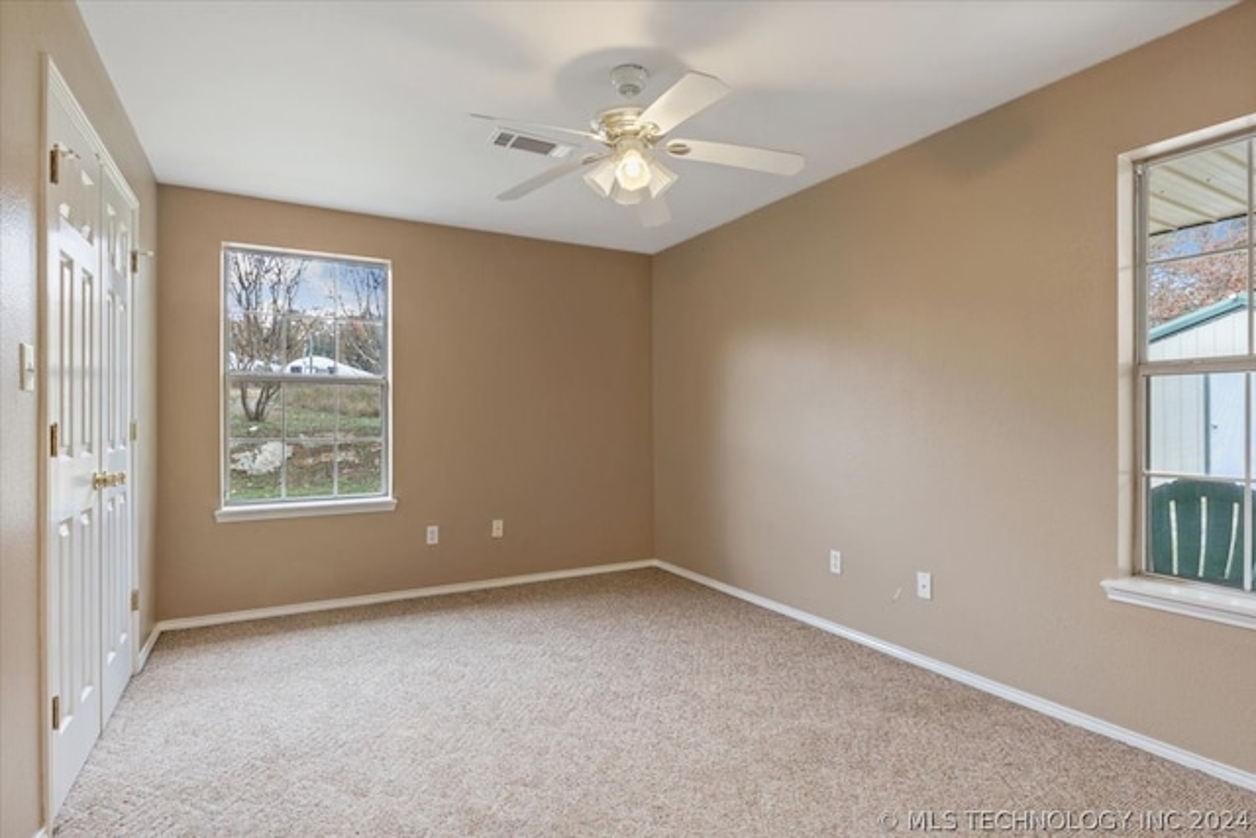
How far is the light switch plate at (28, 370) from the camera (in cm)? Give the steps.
Edge pixels: (26, 343), (27, 392)
Physical size ≈ 12.6 cm
Size in pixels = √((27 − 26)² + (392 − 343)²) = 49 px
Focal length ≈ 670 px
Distance from the camera = focal length × physical size ÷ size in pixels = 670 × 12.6 ÷ 49 = 172.3 cm
